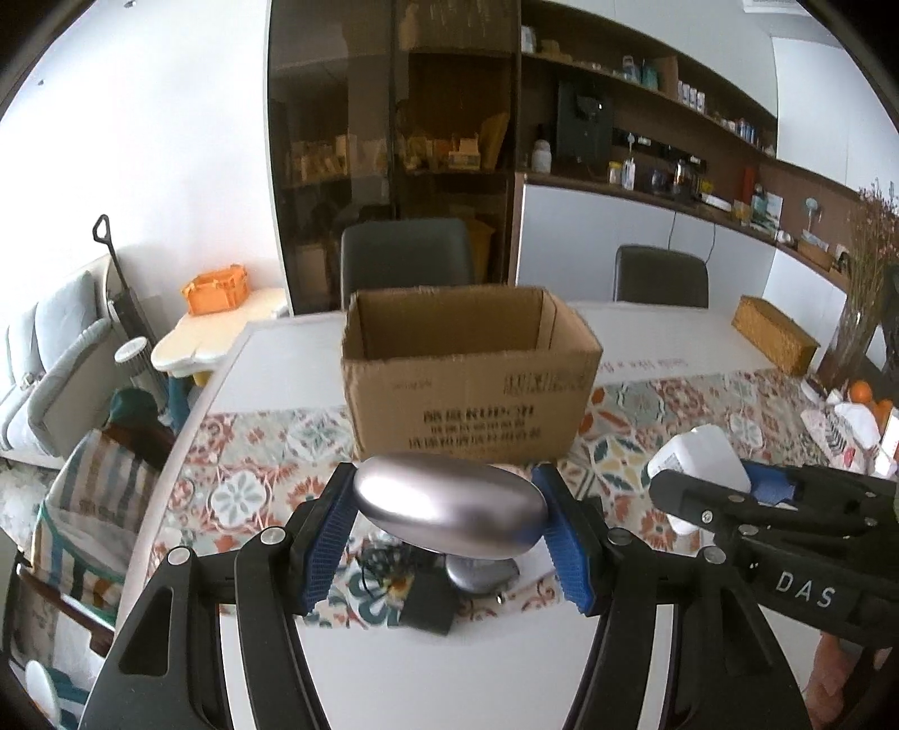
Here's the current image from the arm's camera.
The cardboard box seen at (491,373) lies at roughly 29 centimetres from the camera.
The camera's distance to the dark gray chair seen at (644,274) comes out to 75 centimetres.
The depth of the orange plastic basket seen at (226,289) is 124 centimetres.
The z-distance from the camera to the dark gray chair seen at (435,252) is 95 centimetres.
